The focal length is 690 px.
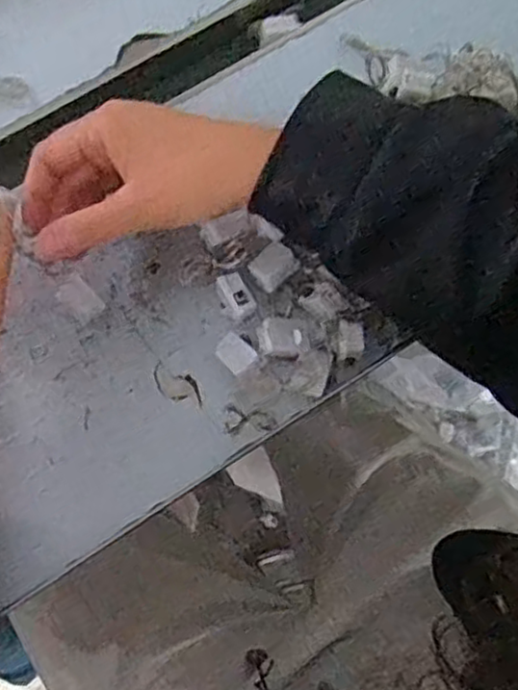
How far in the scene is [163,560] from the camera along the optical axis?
550mm

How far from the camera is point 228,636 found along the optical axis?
1.720 ft

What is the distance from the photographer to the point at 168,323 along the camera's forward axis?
1.343 feet

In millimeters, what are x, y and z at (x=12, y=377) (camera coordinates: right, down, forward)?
(-145, 19, 395)

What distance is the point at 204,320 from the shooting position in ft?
1.348

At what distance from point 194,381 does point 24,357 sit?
0.332 ft

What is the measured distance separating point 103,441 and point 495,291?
0.747 ft

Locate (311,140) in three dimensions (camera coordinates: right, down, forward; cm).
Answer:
(2.8, -11.3, 38.3)

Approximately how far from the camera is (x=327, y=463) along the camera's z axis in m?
0.596

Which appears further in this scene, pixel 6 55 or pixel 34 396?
pixel 6 55

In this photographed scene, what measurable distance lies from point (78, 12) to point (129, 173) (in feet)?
0.620

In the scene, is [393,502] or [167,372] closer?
[167,372]

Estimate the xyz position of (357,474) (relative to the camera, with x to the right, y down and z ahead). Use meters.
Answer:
(0.082, 0.109, 0.588)

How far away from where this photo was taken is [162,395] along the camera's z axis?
39.9 centimetres

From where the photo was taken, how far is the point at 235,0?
18.50 inches

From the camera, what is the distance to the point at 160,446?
39.1cm

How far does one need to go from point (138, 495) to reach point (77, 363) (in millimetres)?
85

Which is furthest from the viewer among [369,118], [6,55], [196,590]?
[196,590]

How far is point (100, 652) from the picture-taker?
49.6 cm

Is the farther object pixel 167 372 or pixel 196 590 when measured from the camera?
pixel 196 590

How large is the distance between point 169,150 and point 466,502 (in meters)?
0.384

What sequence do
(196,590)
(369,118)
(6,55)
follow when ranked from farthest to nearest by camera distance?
1. (196,590)
2. (6,55)
3. (369,118)

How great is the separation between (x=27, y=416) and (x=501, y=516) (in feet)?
1.277
